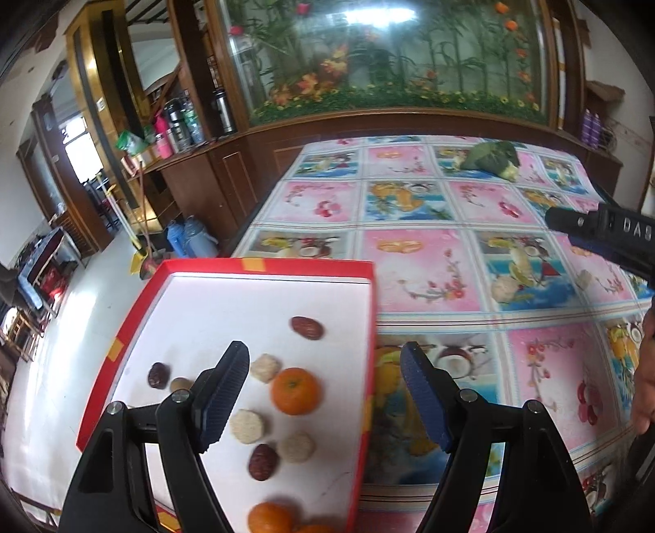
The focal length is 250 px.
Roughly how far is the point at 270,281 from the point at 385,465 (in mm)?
206

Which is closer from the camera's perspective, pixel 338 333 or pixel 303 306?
pixel 338 333

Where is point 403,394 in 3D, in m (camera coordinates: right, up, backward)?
(0.060, -0.089, -0.171)

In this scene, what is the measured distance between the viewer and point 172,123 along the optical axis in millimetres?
1223

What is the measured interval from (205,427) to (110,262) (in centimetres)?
312.0

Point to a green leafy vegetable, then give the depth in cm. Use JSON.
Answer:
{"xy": [493, 157], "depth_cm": 36.2}

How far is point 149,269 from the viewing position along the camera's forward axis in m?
1.634

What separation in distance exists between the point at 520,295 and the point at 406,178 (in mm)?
283

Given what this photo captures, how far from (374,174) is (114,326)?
198.2 centimetres

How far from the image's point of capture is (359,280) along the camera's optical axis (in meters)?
0.246

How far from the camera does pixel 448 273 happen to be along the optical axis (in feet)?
0.803

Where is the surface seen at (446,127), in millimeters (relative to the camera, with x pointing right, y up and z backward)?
(599, 736, -976)

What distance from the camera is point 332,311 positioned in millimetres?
231

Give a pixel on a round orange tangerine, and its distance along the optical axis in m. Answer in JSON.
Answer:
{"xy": [294, 390], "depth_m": 0.154}

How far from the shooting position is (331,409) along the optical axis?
168 mm

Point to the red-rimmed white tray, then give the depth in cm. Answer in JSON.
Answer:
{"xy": [262, 265], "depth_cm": 25.8}

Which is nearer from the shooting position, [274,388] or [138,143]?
[274,388]

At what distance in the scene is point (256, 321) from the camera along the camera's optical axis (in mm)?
231

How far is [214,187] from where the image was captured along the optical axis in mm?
1315

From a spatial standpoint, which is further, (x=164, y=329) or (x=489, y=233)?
(x=489, y=233)
